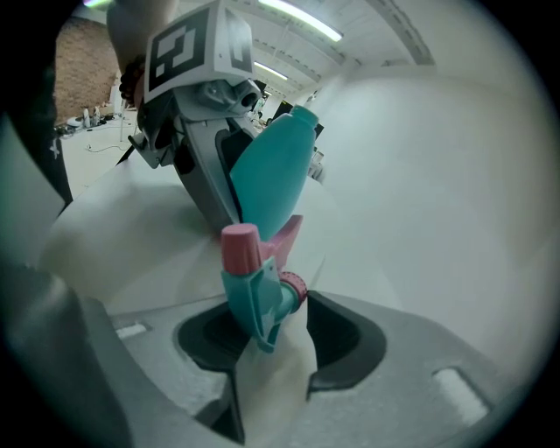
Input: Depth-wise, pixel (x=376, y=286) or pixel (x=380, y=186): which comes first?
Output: pixel (x=376, y=286)
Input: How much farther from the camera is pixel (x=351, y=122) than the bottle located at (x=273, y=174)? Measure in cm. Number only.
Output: 124
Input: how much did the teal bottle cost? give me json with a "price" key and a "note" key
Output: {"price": null, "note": "can't tell the price from the photo"}
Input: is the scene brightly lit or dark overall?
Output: brightly lit
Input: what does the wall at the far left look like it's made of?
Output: brick
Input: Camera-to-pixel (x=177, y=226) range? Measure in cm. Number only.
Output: 13
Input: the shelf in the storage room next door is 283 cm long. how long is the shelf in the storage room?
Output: 283 cm
